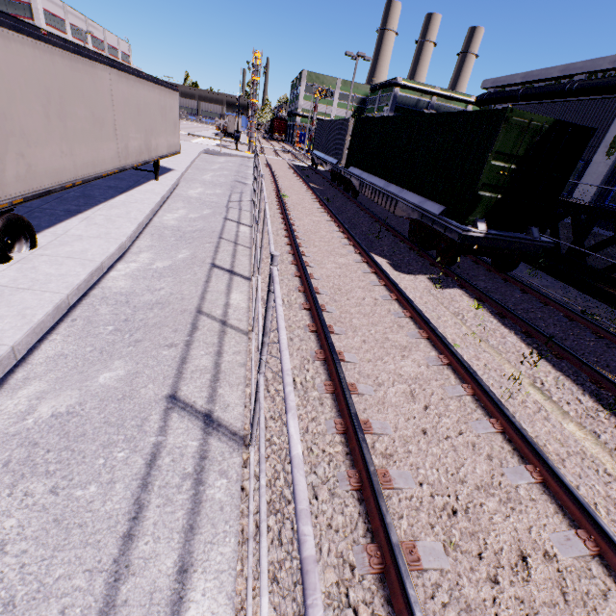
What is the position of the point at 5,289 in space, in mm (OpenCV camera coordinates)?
(-4707, -292, 4789)

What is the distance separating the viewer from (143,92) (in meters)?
10.7

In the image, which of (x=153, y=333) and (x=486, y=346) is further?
(x=486, y=346)

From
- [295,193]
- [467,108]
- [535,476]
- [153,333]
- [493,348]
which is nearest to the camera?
[535,476]

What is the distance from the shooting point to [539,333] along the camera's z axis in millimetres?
6258

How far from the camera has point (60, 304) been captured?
4781 millimetres

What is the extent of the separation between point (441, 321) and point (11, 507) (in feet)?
21.6

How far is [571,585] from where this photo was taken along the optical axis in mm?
2547

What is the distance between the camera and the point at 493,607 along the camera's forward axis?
2332mm

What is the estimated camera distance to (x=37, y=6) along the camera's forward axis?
150ft

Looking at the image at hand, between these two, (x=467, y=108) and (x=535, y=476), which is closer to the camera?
(x=535, y=476)

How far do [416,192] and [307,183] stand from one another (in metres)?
10.5

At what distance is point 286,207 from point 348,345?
9.60 metres

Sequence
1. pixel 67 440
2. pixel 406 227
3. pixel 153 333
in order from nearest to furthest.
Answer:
pixel 67 440, pixel 153 333, pixel 406 227

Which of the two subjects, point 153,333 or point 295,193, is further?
point 295,193

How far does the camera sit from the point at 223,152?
1181 inches

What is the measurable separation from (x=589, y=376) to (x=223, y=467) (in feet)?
20.2

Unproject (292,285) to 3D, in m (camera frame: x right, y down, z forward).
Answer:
(-0.34, -0.48, 6.57)

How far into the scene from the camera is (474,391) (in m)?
4.43

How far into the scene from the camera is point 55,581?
7.11 ft

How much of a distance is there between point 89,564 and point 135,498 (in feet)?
1.63

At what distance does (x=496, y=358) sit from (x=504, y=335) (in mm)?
872

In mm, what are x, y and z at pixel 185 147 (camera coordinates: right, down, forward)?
(-10901, -14235, 27359)
